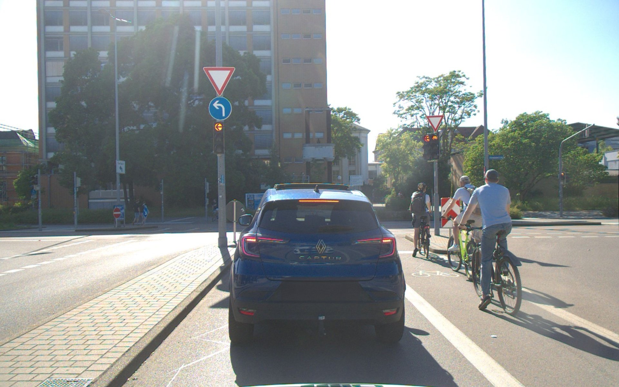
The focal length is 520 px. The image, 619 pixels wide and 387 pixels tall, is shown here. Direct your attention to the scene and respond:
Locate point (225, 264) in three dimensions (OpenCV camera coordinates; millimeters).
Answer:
(-1767, 1400, 10352)

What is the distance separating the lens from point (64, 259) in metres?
13.2

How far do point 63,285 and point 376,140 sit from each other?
72.3 meters

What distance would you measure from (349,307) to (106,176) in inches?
2108

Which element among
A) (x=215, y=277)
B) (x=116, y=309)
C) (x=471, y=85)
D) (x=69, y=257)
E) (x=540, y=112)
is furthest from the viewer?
(x=471, y=85)

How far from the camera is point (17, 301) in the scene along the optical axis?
24.7 ft

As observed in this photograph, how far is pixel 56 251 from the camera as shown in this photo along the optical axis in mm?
15903

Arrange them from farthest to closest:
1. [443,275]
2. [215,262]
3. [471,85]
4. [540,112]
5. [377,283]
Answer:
[471,85], [540,112], [215,262], [443,275], [377,283]

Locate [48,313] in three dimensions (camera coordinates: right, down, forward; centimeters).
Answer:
(-342, 151, 668)

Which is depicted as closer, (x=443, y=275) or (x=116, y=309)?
(x=116, y=309)

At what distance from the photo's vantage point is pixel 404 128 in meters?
70.1

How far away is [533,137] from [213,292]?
43.6m

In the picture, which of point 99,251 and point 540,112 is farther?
point 540,112

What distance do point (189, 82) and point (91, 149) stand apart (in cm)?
1324

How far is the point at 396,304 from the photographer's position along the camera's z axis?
4.92m

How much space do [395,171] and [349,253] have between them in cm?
7517

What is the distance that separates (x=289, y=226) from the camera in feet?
16.1

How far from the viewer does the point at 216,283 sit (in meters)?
8.51

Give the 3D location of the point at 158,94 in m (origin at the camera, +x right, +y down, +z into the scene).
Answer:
(-14.78, -8.71, 49.39)

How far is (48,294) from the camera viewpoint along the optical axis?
813cm

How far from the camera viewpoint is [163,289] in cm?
760

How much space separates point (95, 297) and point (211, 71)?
7.62 meters

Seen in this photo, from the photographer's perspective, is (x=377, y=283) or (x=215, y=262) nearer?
(x=377, y=283)
